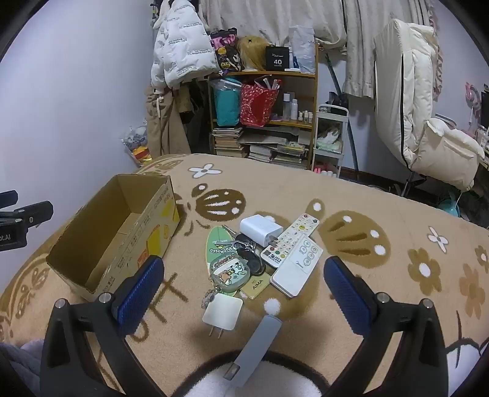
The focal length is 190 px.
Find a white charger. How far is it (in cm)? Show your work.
Pixel: (260, 229)
Edge pixels: (242, 219), (273, 237)
Span in pixels = sqrt((273 - 242)^2 + (237 - 219)^2) = 36 px
Actual span ≈ 6.5 cm
Distance = focal length * actual span / span in pixels = 190 * 6.5 / 36 = 34.3 cm
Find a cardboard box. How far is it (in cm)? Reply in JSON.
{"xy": [94, 259], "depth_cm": 27.1}
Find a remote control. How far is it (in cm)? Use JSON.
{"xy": [306, 223], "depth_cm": 35.4}
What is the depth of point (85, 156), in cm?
89.2
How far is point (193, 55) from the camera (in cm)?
70.8
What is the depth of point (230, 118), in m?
1.106
